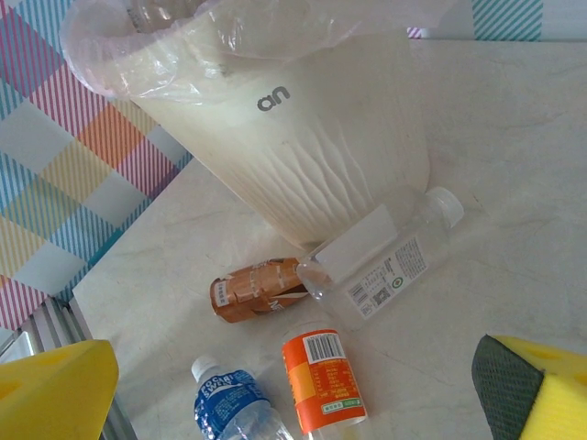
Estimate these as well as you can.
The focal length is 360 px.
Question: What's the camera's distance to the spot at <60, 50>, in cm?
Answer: 56.8

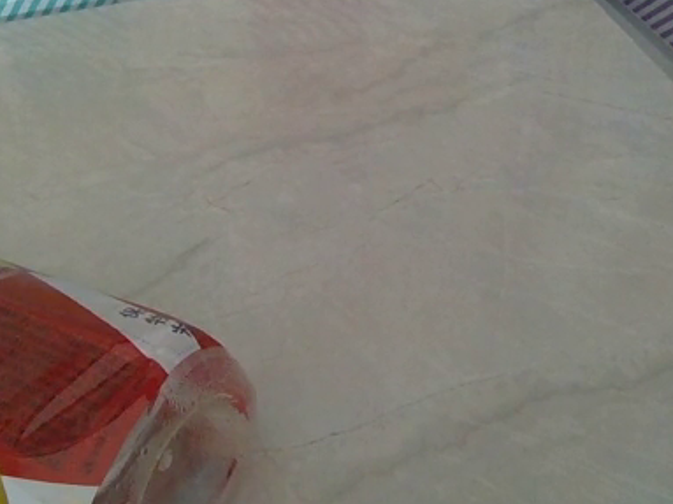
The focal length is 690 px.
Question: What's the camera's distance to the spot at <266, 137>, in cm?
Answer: 34.0

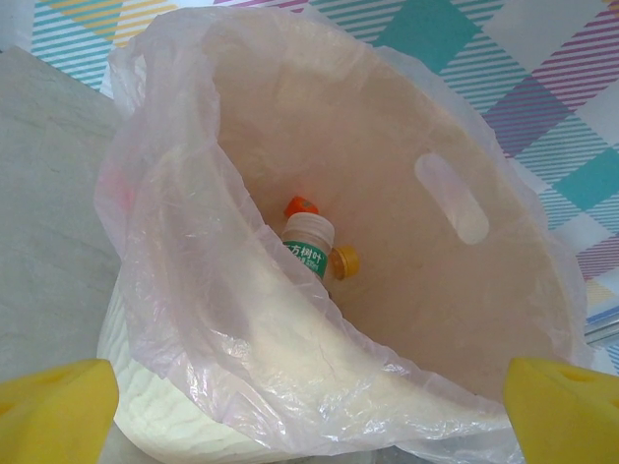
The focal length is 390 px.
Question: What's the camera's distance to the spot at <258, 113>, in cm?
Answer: 30.2

